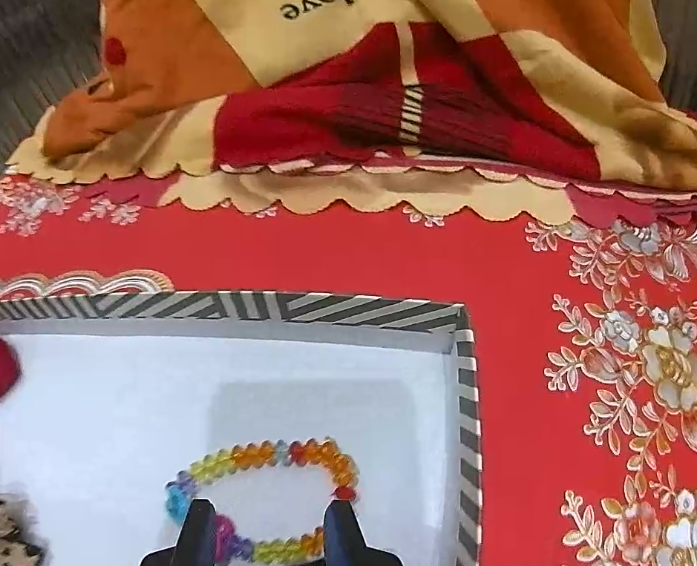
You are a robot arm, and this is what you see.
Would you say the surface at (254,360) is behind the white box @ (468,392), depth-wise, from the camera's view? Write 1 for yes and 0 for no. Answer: 1
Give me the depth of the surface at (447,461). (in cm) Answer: 18.1 centimeters.
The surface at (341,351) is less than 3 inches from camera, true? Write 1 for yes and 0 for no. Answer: 0
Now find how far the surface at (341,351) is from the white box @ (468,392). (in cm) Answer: 6.9 centimeters.
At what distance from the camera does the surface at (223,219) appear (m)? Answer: 0.289 meters.
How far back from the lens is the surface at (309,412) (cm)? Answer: 19.8 centimeters.
